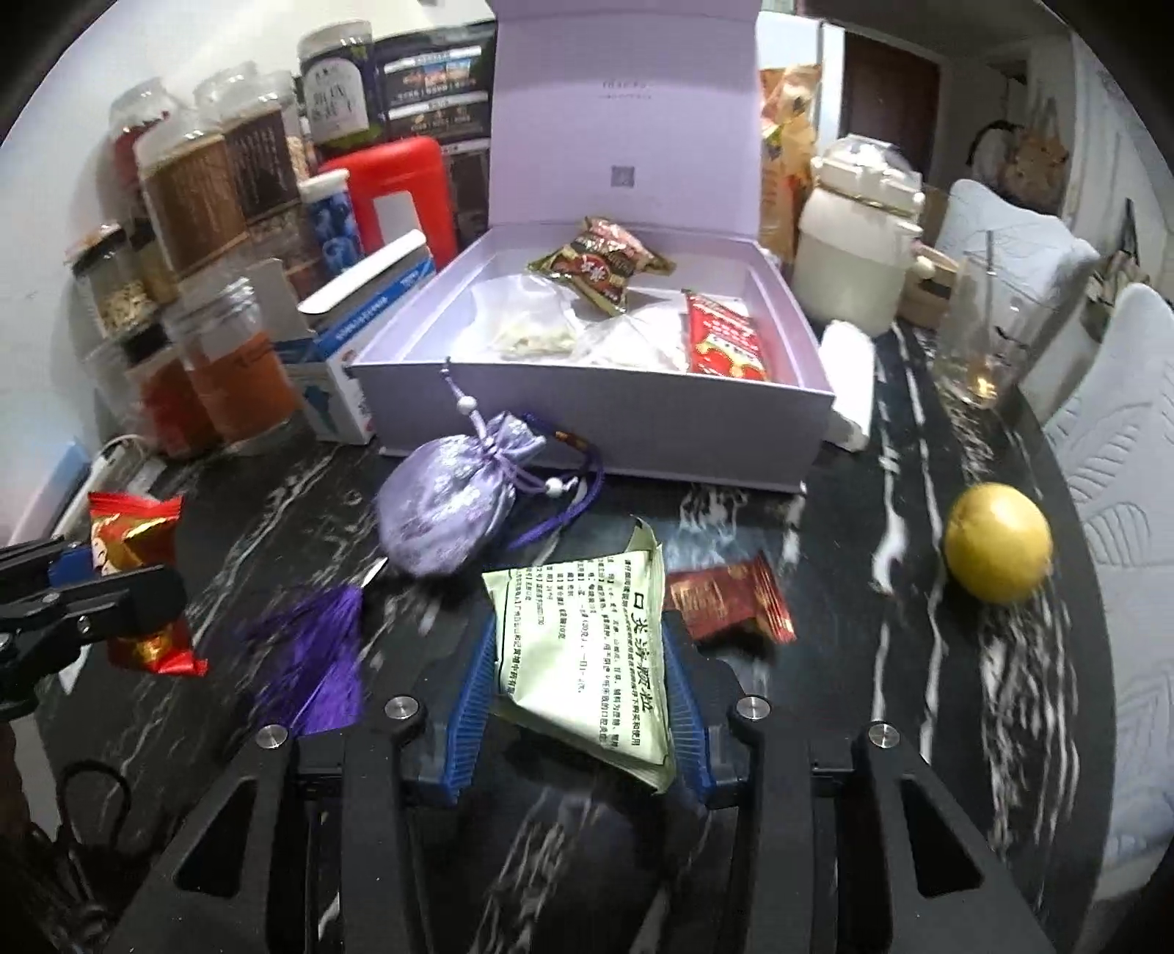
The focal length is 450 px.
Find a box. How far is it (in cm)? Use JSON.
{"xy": [625, 114], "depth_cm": 26.1}
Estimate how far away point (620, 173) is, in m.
0.289
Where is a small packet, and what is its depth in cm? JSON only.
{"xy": [723, 339], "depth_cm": 25.2}
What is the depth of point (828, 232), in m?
0.251
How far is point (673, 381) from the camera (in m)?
0.171
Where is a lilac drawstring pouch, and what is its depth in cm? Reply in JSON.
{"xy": [454, 492], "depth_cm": 16.7}
